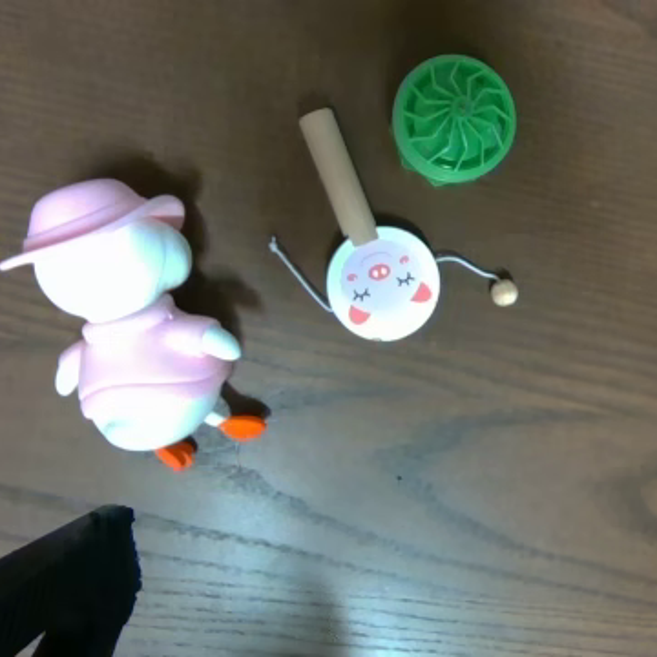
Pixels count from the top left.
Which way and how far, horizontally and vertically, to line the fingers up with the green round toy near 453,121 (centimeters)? Right: 1.8 cm, up: 4.3 cm
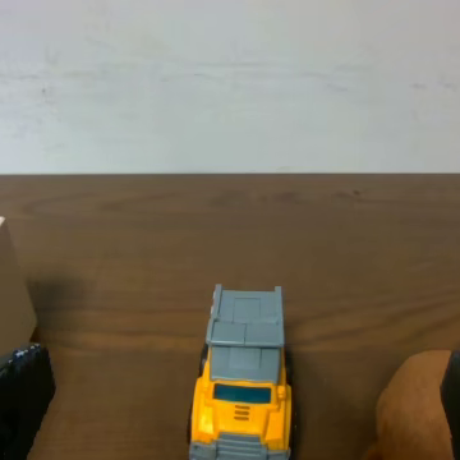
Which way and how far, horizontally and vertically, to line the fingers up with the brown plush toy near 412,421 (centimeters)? Right: 8.5 cm, down: 10.2 cm
